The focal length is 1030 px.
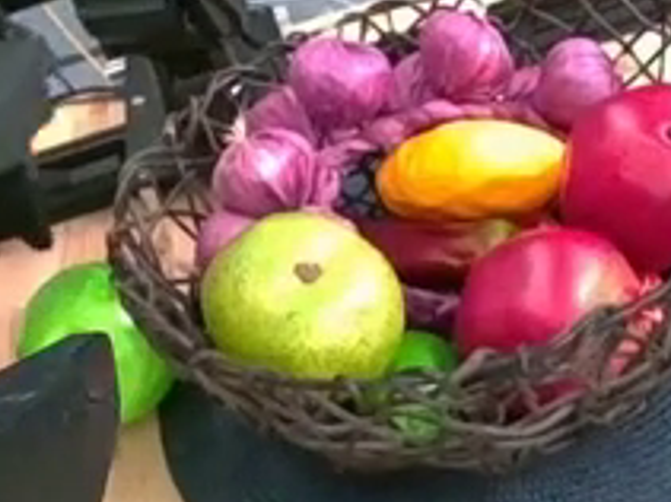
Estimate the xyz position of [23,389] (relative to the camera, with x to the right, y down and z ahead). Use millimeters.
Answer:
(-26, 12, 90)

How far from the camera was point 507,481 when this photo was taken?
0.434m

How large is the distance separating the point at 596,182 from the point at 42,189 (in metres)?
0.407

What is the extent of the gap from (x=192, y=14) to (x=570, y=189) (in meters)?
0.305

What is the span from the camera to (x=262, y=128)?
20.77 inches

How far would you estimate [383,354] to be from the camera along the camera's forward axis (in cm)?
39.1

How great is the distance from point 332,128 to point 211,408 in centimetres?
15.0

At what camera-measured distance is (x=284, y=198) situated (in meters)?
0.485

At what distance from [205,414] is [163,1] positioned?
0.256m

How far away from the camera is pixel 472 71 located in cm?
50.4

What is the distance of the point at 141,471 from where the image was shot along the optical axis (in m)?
0.503

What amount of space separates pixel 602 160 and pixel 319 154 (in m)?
0.152

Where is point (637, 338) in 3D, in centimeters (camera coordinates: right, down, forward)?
(10.9, 3.1, 36.5)

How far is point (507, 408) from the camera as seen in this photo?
363 millimetres

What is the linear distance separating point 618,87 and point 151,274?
0.782 feet

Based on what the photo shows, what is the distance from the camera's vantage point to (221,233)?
1.576 ft

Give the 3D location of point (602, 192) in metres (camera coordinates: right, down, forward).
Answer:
(0.113, -0.025, 0.426)

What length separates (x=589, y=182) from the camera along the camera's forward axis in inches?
16.94
